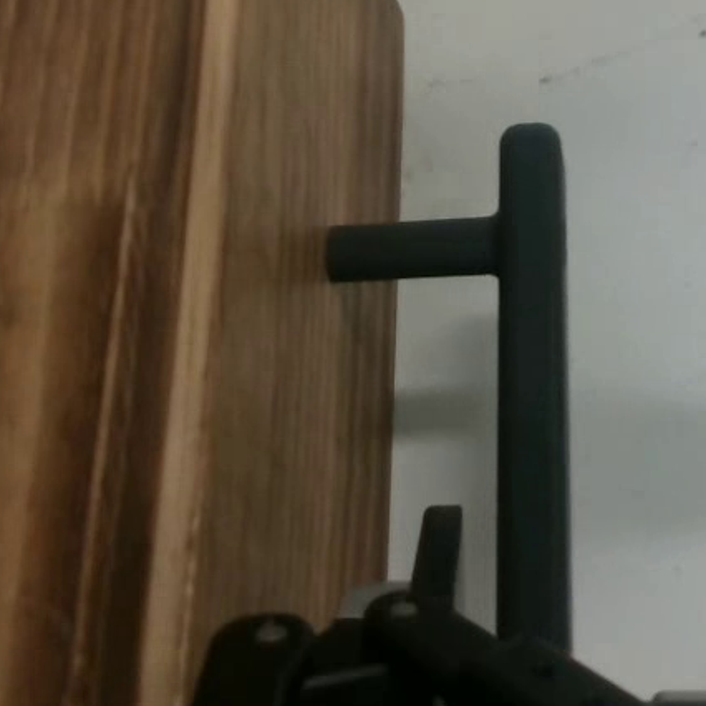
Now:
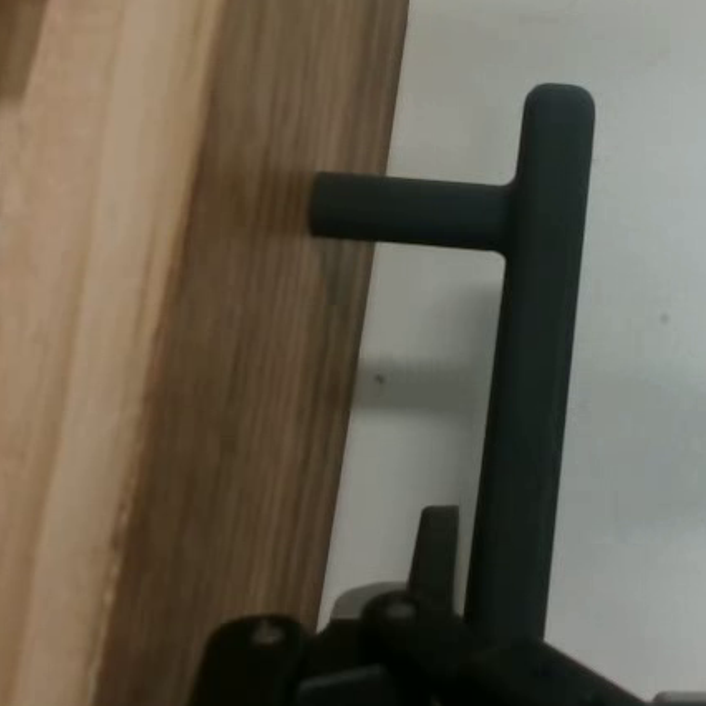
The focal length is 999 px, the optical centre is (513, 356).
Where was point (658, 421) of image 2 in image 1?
out of view
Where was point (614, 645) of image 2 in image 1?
out of view
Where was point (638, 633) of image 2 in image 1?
out of view
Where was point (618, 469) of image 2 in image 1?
out of view
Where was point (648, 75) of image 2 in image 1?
out of view
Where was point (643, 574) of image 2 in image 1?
out of view
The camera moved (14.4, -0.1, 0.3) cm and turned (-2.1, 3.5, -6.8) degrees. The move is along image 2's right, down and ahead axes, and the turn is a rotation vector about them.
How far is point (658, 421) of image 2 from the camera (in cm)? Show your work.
In image 1: out of view, so can't triangulate
Estimated depth ≈ 26.2 cm
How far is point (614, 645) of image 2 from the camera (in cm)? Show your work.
In image 1: out of view, so can't triangulate
Estimated depth ≈ 24.8 cm
